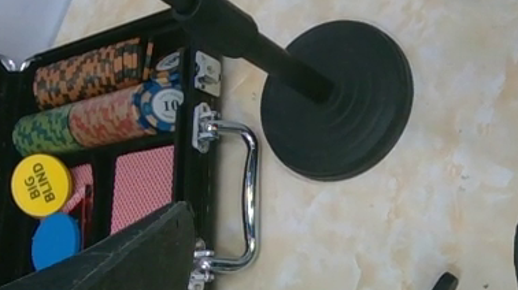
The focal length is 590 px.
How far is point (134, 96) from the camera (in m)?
0.430
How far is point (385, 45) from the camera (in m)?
0.383
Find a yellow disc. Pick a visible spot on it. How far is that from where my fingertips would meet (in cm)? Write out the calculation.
Where the fingertips would meet: at (348, 223), depth: about 14.9 cm
Yellow disc: at (41, 179), depth: about 47.4 cm
Forward = object depth - fingertip depth = 47.4 - 14.9 = 32.5 cm
Right of the fingertips: about -24.7 cm
Down from the fingertips: about 0.8 cm
Distance = sqrt(forward^2 + right^2 + down^2) = sqrt(32.5^2 + (-24.7)^2 + 0.8^2) = 40.8 cm
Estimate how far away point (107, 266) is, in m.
0.101
